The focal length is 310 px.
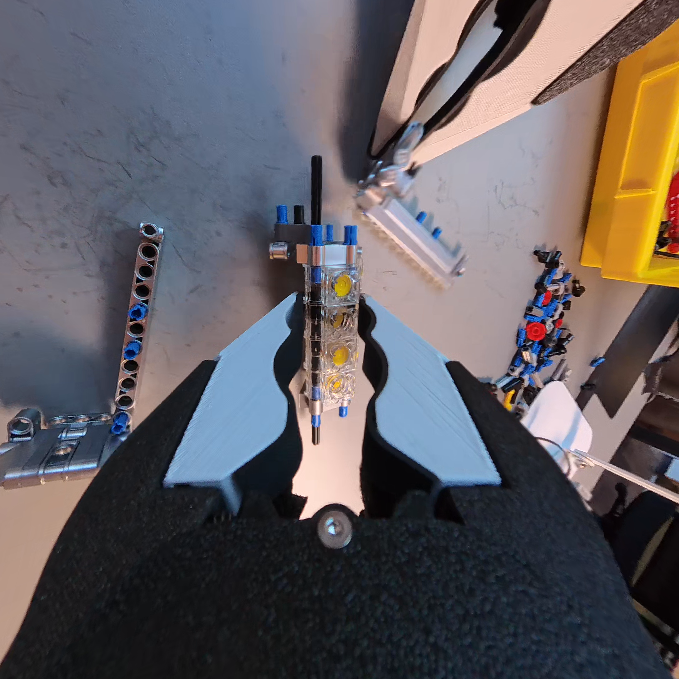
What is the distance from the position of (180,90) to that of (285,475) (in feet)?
0.51

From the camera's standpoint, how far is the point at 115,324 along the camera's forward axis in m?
0.14

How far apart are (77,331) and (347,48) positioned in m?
0.18

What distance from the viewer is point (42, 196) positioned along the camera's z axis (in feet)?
0.38

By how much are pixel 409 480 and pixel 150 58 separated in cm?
17.4

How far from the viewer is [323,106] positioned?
151 millimetres

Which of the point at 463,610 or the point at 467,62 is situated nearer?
the point at 463,610

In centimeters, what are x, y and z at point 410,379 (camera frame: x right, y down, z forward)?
(2.0, 1.1, 8.9)

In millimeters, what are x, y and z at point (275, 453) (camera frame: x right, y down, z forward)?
(-14, 25, 69)

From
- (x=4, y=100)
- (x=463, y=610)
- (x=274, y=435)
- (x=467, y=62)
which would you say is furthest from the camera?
(x=467, y=62)

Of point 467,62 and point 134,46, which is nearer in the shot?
point 134,46

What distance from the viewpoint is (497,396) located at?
28.4cm

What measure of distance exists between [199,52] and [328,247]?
96mm

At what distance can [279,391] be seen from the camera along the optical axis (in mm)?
84

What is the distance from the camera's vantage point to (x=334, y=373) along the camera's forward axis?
0.474ft

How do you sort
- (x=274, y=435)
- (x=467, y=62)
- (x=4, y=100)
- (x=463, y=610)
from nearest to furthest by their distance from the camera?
(x=463, y=610)
(x=274, y=435)
(x=4, y=100)
(x=467, y=62)

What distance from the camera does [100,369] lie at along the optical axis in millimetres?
138

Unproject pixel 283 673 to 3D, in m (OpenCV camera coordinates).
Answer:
(-0.007, 0.041, 0.039)

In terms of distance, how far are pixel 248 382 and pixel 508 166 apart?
23.7 centimetres

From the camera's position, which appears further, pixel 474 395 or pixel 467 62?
pixel 467 62

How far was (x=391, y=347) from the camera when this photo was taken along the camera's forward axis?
0.10 m

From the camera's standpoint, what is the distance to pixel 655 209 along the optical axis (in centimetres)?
22.3

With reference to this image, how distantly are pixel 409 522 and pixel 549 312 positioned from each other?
0.952 ft
